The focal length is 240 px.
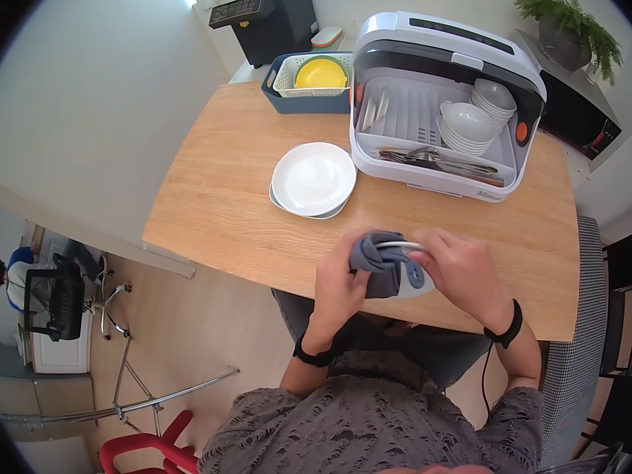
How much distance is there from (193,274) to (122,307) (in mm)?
930

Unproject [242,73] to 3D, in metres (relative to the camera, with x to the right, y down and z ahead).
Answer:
(-0.340, -0.733, 0.874)

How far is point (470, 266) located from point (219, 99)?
827 millimetres

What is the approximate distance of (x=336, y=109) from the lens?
1.760ft

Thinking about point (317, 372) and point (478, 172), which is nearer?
point (317, 372)

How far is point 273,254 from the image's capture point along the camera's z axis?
49.0 centimetres

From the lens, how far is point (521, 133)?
0.337 metres

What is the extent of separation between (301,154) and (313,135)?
9.6cm

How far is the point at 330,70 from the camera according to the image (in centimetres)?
51.4

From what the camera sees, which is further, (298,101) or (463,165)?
(298,101)

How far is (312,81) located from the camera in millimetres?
542

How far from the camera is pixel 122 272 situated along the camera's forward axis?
165.1 cm

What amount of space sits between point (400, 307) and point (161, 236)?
2.036 feet

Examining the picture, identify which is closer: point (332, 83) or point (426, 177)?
point (426, 177)

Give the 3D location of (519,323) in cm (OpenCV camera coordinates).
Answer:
(27.0, 11.6, 22.4)

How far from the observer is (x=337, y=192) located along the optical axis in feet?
1.585

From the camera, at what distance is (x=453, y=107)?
15.27 inches

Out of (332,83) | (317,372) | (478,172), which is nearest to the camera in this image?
(317,372)

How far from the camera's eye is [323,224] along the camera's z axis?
0.490 m

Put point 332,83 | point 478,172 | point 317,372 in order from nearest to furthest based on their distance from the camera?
point 317,372 < point 478,172 < point 332,83

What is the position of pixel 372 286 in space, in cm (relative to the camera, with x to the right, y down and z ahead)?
(7.9, 6.9, 32.9)

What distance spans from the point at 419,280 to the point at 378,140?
31.8 cm

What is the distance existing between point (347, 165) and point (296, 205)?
135 mm
